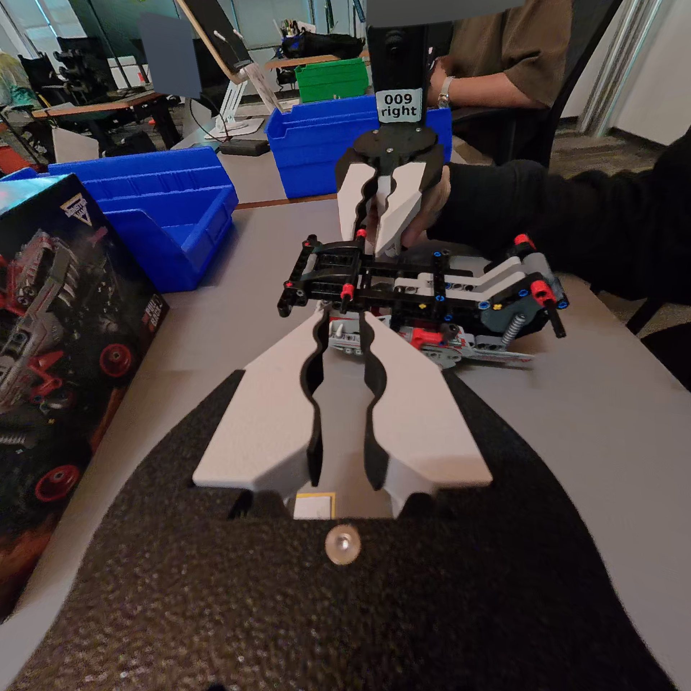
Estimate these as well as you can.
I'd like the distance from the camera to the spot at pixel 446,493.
Around 6.2 centimeters.
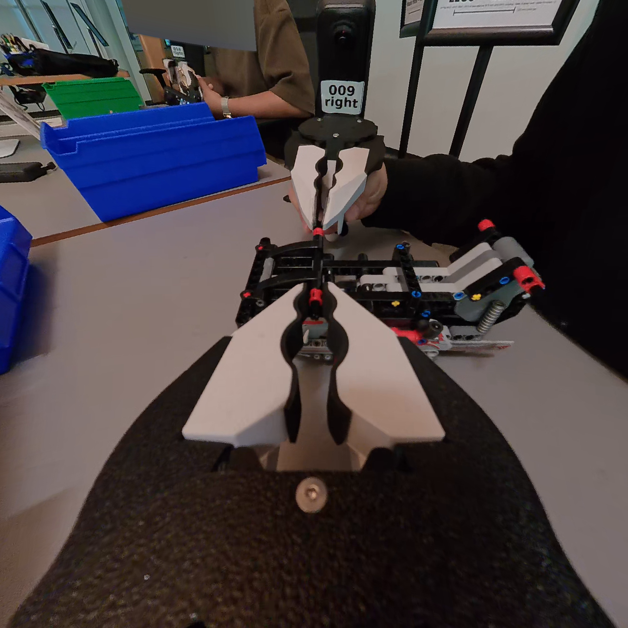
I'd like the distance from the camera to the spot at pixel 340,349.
Around 9.6 centimeters.
